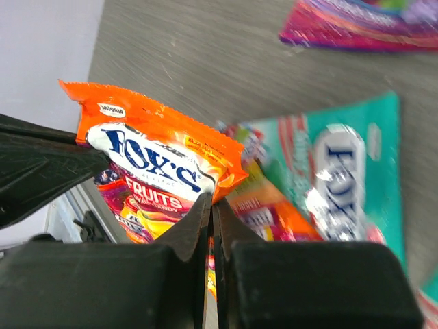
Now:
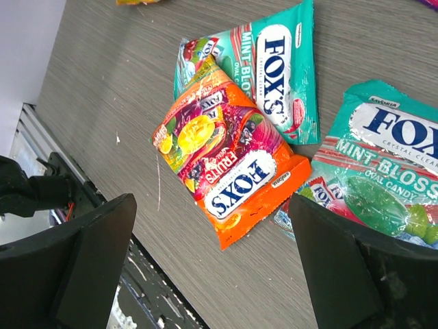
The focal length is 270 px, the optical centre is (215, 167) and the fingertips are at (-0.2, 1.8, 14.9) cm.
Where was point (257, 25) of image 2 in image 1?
[314, 119]
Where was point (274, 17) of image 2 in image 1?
[337, 112]
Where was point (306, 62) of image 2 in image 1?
[388, 183]
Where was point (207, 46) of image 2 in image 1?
[250, 141]
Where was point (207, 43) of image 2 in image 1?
[249, 137]
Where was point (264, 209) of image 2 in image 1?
out of view
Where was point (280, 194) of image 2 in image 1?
out of view
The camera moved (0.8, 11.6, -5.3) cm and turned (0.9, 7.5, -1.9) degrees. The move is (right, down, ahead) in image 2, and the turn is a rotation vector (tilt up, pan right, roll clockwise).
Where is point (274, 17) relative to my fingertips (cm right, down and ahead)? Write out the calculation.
Match in image 1: (337, 112)
Lens distortion: small
With the camera's turn undone = (337, 112) rotated by (-0.9, -7.5, 1.9) degrees = (298, 122)
Shift in y = 122 - 17 = 105 px
Pixels from centre = 122 - 167 = -45 px
Depth = (focal length * move down - pixels from centre * move ahead) / shift = (270 * 11.6 - (-45) * (-5.3)) / 105 = (3132 - 238.5) / 105 = 2893.5 / 105 = 27.6 cm
Right of the camera ≈ 6.1 cm
Down from the camera ≈ -15.6 cm
Offset = (right, down, depth) - fingertips = (6.1, -15.6, 27.6) - (-0.2, 1.8, 14.9) = (6.3, -17.4, 12.7) cm
Between the fingers? no
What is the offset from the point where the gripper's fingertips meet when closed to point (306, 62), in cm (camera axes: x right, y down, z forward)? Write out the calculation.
Match in image 1: (388, 183)
Lens distortion: small
With the camera's turn undone = (388, 183) rotated by (-0.9, -7.5, 1.9) degrees = (341, 191)
Shift in y = 191 - 62 = 129 px
Pixels from centre = 191 - 167 = 24 px
Depth = (focal length * move down - pixels from centre * move ahead) / shift = (270 * 11.6 - 24 * (-5.3)) / 129 = (3132 - (-127.2)) / 129 = 3259.2 / 129 = 25.3 cm
Right of the camera ≈ 8.7 cm
Down from the camera ≈ -10.0 cm
Offset = (right, down, depth) - fingertips = (8.7, -10.0, 25.3) - (-0.2, 1.8, 14.9) = (8.9, -11.8, 10.4) cm
Between the fingers? no
